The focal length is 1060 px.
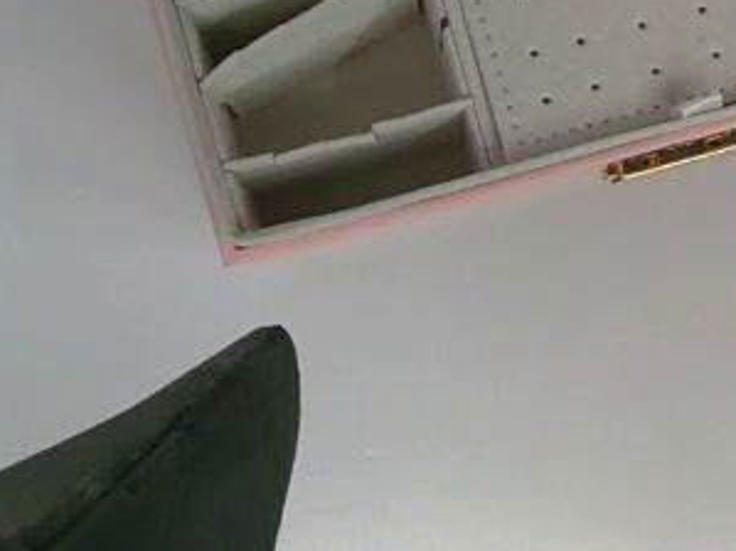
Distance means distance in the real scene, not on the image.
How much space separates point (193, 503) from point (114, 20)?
0.821 feet

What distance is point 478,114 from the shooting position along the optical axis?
10.00 inches

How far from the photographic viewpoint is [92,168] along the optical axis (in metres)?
0.336

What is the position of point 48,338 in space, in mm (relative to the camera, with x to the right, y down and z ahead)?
(-93, 18, 338)

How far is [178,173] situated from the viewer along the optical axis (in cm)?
33.5

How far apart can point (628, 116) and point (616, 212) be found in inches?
3.29

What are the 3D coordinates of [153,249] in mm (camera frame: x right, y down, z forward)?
(-63, -8, 336)

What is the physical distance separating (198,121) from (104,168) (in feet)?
0.306

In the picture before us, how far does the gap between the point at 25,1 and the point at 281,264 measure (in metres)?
0.109

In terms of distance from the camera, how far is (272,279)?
1.101ft

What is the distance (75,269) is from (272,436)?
0.690 feet

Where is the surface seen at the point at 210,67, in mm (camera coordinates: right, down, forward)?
(-37, -51, 264)

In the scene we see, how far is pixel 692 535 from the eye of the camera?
0.335m

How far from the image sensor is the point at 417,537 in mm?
337

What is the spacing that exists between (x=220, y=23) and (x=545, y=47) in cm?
7.9

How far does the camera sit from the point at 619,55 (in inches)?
9.95

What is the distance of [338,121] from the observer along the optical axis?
282 mm

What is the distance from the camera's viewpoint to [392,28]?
27.8 centimetres
